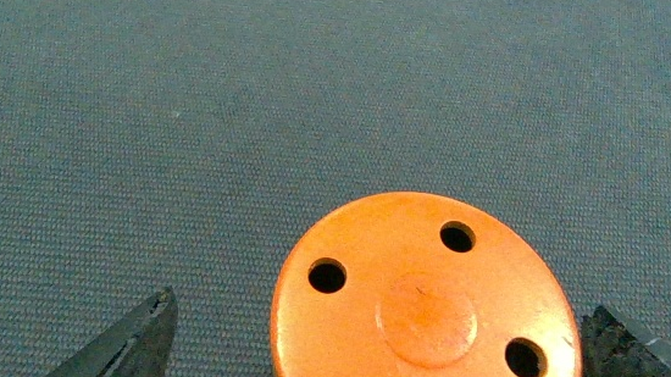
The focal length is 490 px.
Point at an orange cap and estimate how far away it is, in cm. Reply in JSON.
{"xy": [426, 341], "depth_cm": 6.5}
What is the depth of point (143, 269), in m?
0.145
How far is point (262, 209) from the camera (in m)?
0.161
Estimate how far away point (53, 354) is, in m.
0.129
